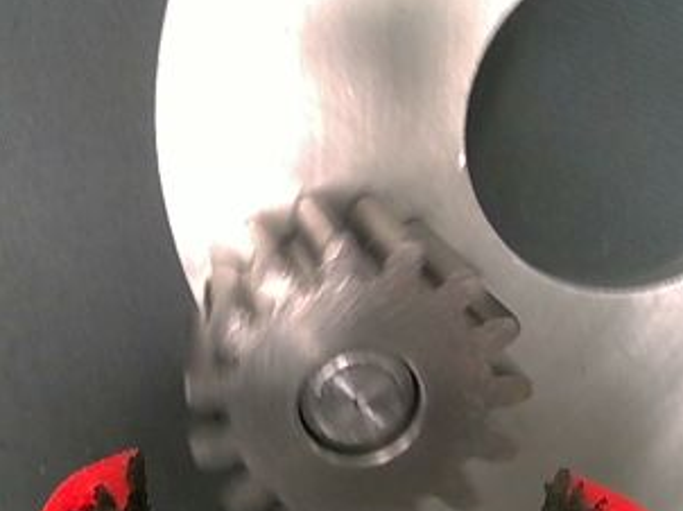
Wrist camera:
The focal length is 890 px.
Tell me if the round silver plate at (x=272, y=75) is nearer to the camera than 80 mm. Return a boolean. false
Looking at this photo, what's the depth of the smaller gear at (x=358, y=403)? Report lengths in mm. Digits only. 104
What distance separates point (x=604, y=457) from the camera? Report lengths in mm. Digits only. 151
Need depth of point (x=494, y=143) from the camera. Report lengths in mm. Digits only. 139
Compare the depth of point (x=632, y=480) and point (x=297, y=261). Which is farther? point (x=632, y=480)
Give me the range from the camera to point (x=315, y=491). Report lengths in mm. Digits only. 106
